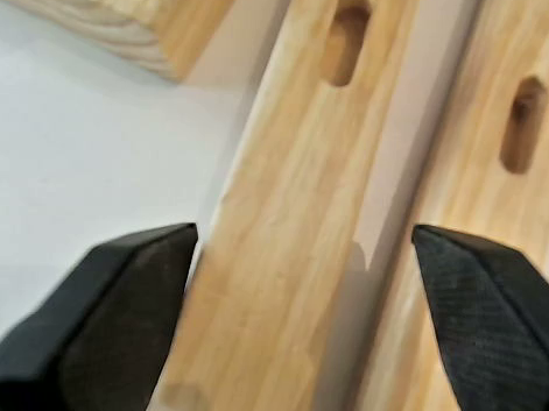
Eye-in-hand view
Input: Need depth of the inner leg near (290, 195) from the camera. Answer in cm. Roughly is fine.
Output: About 10 cm.
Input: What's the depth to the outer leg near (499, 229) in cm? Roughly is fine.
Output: About 10 cm.
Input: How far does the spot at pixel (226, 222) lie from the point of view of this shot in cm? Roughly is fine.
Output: About 10 cm.
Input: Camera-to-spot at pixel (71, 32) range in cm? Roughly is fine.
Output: About 12 cm.
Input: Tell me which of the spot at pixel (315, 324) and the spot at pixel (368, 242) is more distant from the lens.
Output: The spot at pixel (368, 242).
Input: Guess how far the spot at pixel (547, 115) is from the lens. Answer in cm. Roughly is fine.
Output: About 11 cm.
